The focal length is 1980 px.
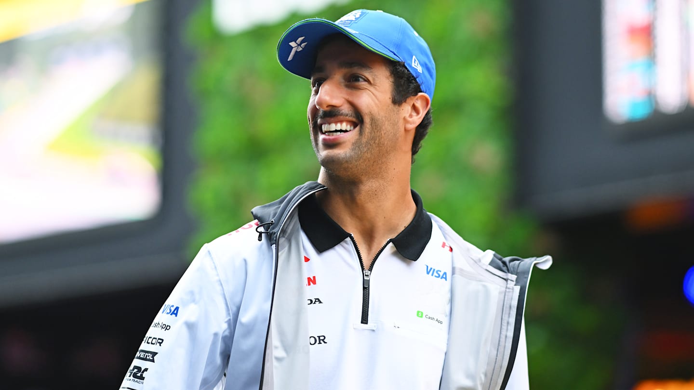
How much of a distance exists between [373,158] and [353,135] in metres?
0.14

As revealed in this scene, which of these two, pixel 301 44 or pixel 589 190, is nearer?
pixel 301 44

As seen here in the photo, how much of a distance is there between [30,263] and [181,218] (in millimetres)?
2940

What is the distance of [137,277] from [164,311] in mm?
16241

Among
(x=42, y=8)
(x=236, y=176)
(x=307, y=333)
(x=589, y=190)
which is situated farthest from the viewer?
(x=42, y=8)

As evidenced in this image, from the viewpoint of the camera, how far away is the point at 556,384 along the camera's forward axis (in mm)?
14945

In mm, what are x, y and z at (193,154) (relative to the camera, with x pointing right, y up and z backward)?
(-1613, 427, -20734)

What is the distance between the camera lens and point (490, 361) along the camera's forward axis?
19.2ft

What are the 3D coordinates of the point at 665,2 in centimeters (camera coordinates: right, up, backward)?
(214, 130, -1334)

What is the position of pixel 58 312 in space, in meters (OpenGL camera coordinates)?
(-3.83, -1.55, -26.22)

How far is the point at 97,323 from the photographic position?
27016 mm

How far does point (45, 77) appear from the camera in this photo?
78.2ft

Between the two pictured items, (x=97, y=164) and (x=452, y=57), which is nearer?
(x=452, y=57)

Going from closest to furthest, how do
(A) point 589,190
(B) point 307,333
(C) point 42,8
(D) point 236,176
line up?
1. (B) point 307,333
2. (A) point 589,190
3. (D) point 236,176
4. (C) point 42,8

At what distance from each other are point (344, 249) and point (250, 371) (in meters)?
0.72

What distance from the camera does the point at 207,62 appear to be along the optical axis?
20.5m

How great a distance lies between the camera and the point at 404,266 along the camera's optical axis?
6066 mm

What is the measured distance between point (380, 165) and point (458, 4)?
386 inches

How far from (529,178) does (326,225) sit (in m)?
9.45

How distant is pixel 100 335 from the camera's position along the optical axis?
88.8ft

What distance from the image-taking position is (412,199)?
257 inches

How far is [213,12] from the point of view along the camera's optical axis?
20.6m

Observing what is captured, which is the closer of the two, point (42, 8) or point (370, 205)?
point (370, 205)
